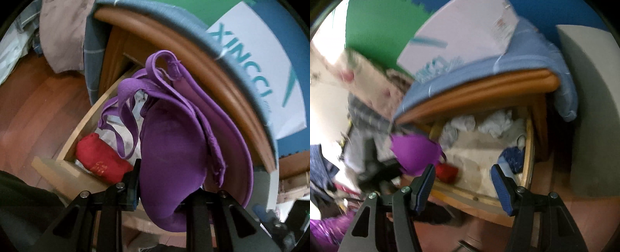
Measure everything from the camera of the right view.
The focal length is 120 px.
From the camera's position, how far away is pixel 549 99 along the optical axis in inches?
6.58

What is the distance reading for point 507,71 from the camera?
0.117 m

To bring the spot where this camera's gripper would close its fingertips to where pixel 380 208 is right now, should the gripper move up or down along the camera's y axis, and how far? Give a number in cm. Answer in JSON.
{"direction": "down", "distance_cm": 1.9}

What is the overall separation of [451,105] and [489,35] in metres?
0.129

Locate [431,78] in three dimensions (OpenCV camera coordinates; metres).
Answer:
(-0.088, -0.153, 0.297)

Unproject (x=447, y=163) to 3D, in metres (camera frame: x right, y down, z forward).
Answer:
(-0.058, 0.109, 0.430)

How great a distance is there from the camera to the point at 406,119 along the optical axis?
0.317 metres

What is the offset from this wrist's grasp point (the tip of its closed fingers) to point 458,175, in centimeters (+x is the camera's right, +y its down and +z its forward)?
(-1.5, 10.0, 24.7)

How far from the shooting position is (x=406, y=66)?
277 mm

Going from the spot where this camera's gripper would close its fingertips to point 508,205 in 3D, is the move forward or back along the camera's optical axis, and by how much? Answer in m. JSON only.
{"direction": "back", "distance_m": 0.058}

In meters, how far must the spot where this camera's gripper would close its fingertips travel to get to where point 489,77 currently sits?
0.113

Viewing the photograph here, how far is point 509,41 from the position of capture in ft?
0.482

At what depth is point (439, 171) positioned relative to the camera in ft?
1.222

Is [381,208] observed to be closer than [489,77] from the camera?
Yes

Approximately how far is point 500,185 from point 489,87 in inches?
4.53

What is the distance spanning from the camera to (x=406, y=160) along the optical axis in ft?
0.706

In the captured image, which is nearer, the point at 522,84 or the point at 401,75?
the point at 522,84

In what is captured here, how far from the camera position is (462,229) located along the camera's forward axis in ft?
1.635

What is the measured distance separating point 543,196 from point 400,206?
4.22 inches

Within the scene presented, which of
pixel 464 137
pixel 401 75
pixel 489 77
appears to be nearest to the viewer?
pixel 489 77

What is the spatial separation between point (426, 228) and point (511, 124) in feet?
2.803

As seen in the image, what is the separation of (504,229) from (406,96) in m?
0.703

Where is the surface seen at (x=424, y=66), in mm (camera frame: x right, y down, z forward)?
(-95, -168, 250)

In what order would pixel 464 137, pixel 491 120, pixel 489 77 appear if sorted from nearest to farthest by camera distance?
pixel 489 77 < pixel 491 120 < pixel 464 137

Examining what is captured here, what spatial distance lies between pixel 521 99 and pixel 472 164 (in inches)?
10.04

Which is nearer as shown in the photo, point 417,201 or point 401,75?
point 417,201

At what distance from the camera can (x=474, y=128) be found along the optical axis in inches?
16.64
